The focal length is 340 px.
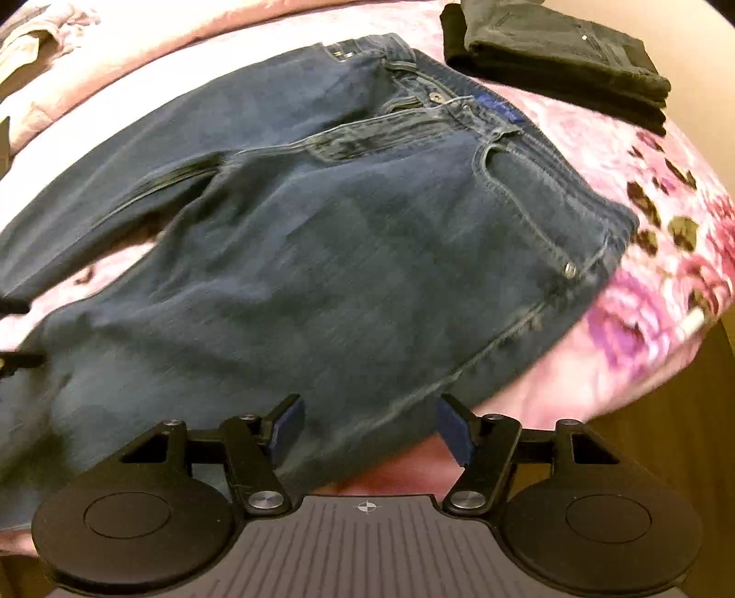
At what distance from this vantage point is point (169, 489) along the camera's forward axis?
0.176 feet

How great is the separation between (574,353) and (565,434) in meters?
0.161

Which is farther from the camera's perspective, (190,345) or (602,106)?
(602,106)

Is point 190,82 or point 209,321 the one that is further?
point 190,82

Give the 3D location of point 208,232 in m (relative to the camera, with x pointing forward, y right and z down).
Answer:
(0.244, -0.118, -0.065)

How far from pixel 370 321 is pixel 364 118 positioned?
199 mm

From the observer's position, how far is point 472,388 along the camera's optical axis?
19.6 cm

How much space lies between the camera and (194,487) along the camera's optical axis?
0.182ft

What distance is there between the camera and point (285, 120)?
0.284 metres

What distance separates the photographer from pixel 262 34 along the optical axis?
450 mm

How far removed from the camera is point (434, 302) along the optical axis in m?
0.216

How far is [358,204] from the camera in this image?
0.237 m

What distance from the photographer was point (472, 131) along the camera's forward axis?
10.60 inches

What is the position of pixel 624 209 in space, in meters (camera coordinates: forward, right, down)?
(0.227, 0.241, -0.096)

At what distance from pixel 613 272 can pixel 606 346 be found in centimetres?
6.0

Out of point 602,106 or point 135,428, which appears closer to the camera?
point 135,428

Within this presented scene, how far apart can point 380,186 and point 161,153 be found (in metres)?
0.244

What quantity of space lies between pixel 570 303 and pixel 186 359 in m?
0.269

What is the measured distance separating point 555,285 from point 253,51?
558 millimetres

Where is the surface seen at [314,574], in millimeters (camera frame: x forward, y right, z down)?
(39, -6, 38)

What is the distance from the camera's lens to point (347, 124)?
0.267m

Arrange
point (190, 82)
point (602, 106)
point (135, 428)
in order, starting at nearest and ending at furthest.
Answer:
point (135, 428), point (602, 106), point (190, 82)

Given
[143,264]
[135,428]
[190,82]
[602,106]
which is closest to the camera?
[135,428]
